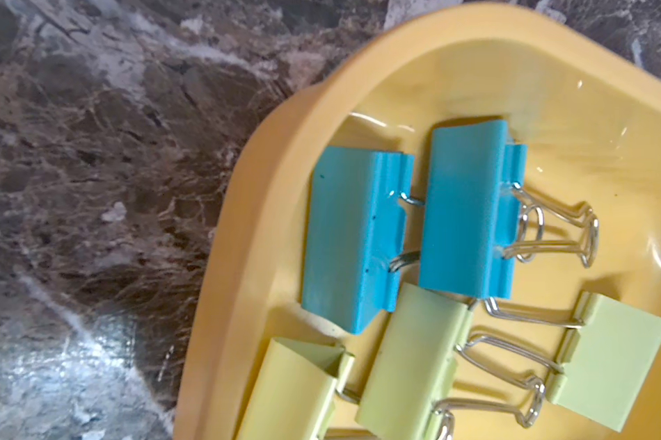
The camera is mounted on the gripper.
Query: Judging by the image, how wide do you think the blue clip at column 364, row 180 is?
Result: approx. 3.1 centimetres
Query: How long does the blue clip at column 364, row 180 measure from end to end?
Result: approx. 5.1 centimetres
